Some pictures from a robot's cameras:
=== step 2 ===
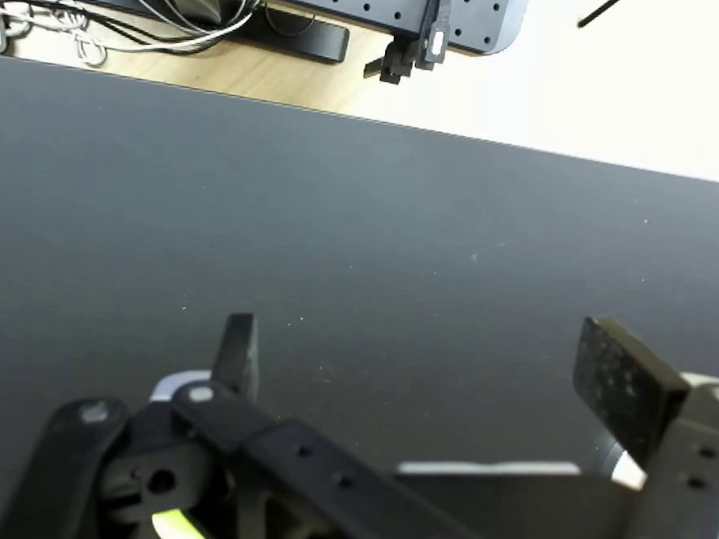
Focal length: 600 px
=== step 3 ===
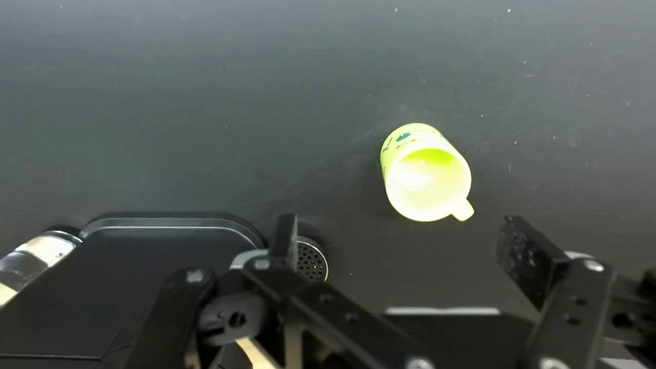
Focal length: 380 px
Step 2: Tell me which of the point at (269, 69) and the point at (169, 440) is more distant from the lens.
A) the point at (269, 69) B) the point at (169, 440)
A
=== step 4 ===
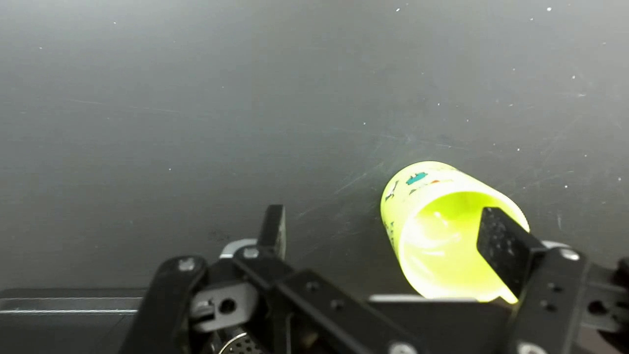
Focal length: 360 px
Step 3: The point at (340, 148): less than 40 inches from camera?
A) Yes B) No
A
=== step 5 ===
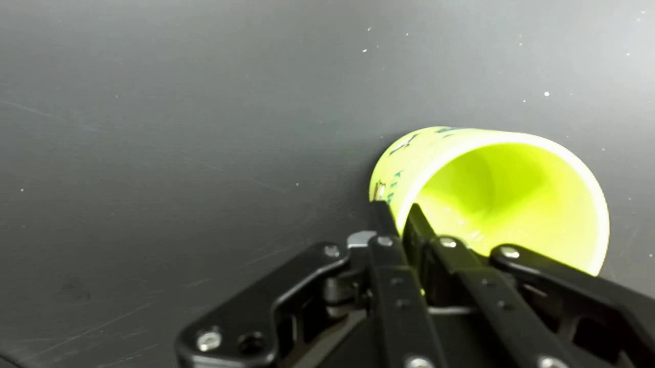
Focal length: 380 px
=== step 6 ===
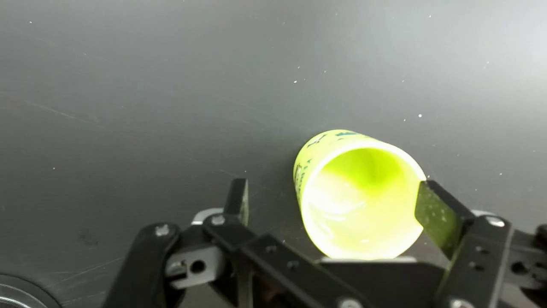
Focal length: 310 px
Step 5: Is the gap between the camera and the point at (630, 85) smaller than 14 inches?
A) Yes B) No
A
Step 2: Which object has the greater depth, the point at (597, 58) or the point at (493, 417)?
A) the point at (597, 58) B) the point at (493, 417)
A
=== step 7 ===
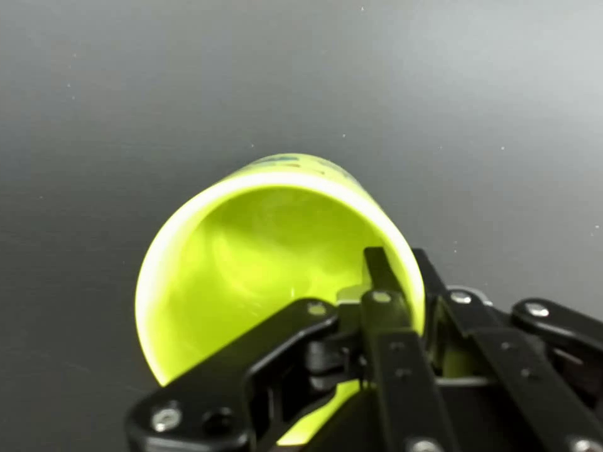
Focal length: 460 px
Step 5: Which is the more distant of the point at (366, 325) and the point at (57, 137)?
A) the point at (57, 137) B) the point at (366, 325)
A
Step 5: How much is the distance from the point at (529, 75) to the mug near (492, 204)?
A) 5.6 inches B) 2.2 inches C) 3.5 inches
C
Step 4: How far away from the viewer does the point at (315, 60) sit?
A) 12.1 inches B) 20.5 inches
A
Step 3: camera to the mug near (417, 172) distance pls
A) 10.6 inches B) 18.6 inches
B
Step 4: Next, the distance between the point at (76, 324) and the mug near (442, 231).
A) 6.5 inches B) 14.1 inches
B
